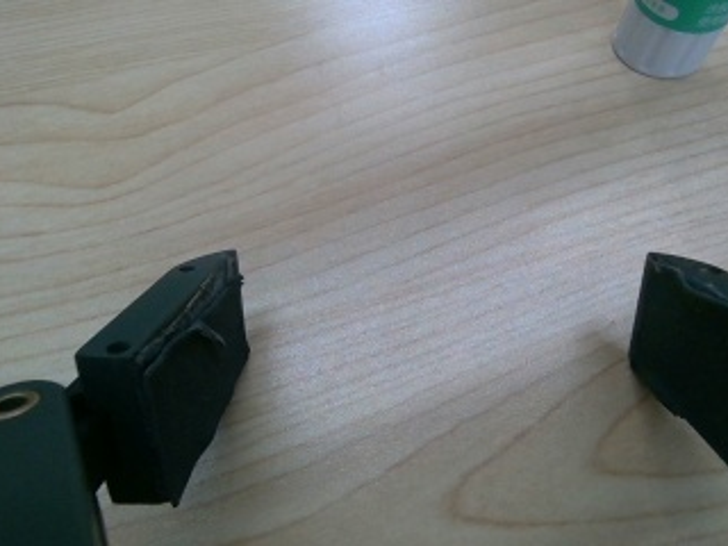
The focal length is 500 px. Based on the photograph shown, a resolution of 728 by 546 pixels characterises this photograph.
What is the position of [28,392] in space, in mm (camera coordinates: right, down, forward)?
(-40, 14, 61)

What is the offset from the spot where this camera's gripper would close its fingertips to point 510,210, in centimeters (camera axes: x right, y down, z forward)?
(1.9, -2.2, 0.3)

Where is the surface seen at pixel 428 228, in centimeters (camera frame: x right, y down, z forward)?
(1.5, -1.0, 11.4)

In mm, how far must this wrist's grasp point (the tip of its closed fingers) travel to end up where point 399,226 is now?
20

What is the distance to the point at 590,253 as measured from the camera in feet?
0.359

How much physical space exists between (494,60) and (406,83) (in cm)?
2.7

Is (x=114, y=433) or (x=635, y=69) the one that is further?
(x=635, y=69)

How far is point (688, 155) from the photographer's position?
12.0cm

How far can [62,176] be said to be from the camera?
0.126 metres

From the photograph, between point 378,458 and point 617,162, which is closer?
point 378,458

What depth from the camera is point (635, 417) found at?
0.093 m

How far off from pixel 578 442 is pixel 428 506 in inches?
1.22

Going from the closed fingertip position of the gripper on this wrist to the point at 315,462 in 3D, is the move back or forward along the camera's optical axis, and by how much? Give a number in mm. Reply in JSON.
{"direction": "back", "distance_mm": 19}

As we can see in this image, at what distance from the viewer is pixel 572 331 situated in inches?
4.00

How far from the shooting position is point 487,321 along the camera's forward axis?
0.104 metres

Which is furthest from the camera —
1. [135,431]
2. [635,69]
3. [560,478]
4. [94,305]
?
[635,69]

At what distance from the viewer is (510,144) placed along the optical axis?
124 millimetres

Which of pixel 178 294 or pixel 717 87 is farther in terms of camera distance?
pixel 717 87

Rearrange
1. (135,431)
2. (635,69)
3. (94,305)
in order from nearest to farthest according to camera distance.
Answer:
(135,431) < (94,305) < (635,69)

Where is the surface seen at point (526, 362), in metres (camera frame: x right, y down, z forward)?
(0.033, 0.018, 0.099)

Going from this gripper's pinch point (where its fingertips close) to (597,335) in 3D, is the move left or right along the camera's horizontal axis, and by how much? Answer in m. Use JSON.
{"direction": "right", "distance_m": 0.033}

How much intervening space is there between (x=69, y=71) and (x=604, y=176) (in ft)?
0.485

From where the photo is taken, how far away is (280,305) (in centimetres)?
10.8

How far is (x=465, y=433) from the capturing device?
0.308 ft

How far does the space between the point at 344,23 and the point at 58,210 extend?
93 millimetres

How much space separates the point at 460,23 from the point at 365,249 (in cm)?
8.1

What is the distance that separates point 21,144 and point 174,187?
45mm
